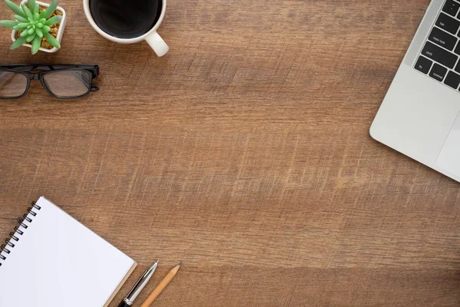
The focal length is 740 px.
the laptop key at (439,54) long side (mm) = 40
